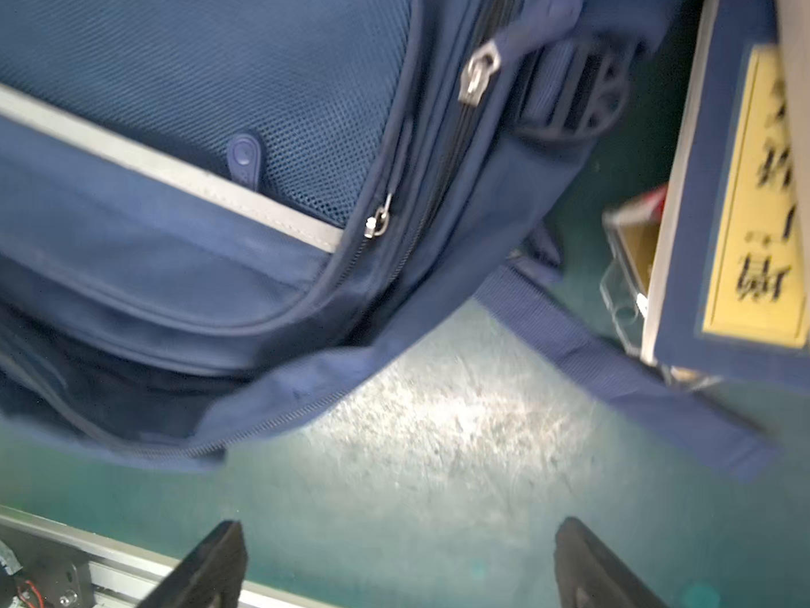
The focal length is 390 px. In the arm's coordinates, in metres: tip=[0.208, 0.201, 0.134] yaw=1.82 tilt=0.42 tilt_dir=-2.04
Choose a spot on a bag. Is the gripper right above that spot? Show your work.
Bag: pixel (195, 193)
Where the gripper would land: (462, 377)
Gap right in the picture: about -0.087 m
Gap up in the picture: about 0.084 m
Picture right, in the arm's axes = (cos(yaw), sin(yaw)) = (cos(1.82), sin(1.82)) = (-0.247, 0.969)
Picture up, in the arm's axes = (-sin(yaw), cos(yaw)) = (-0.969, -0.247)
Move = gap right * picture right + gap up * picture up = -0.087 * (-0.247, 0.969) + 0.084 * (-0.969, -0.247) = (-0.060, -0.105) m
Target = tip + move = (0.208, 0.201) + (-0.060, -0.105) = (0.148, 0.096) m
Distance to move = sqrt((-0.060)^2 + (-0.105)^2) = 0.121 m
Lined up (within 0.02 m)? 0.121 >= 0.02, so no
